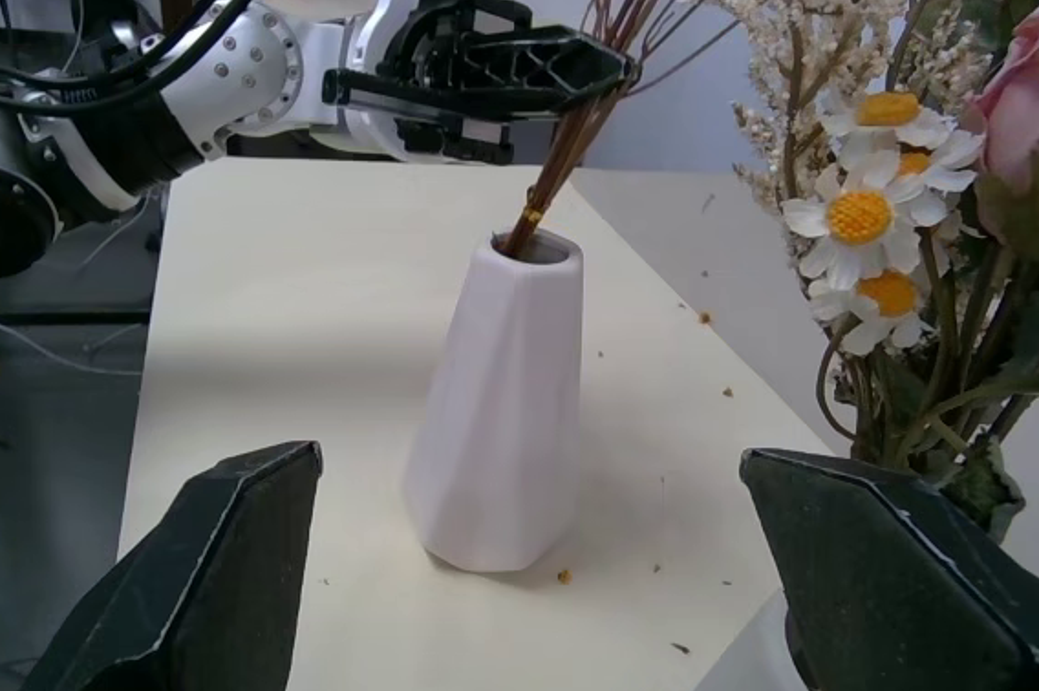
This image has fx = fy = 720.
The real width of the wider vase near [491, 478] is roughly 6.2 cm.
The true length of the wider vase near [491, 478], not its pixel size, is 14.3 cm.
